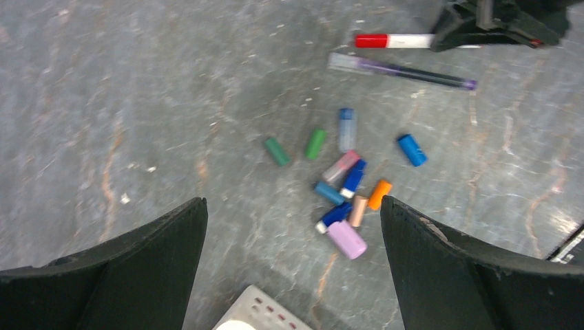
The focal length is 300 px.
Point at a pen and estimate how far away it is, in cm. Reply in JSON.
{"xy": [347, 63], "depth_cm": 28.5}
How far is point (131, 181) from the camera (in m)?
0.324
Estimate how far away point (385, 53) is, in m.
0.289
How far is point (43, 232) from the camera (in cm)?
34.0
